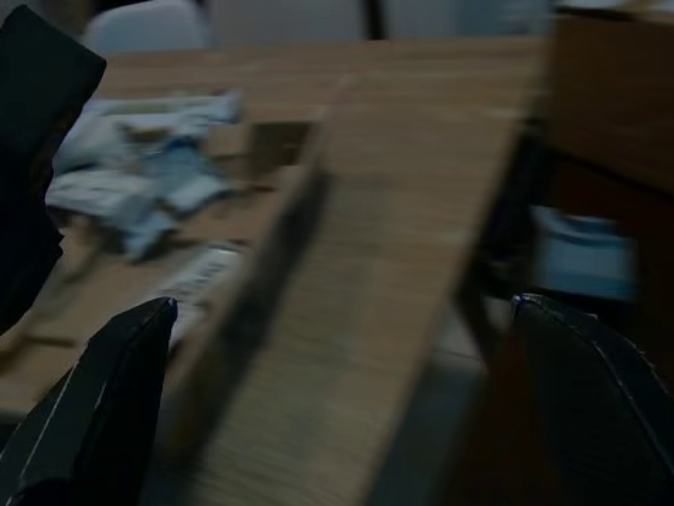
**how far apart the surface at (384, 355) and the surface at (116, 275)
[cm] Digits only.**
20.4

**Which is nearer in depth, the surface at (384, 355) or the surface at (116, 275)?**
surface at (384, 355)

**What's the distance to the surface at (589, 26) from the camera position? [cm] Digits only.**
41.6

**Distance of the surface at (477, 211) relative to the surface at (71, 391)? [cm] Digits only.**
37.3

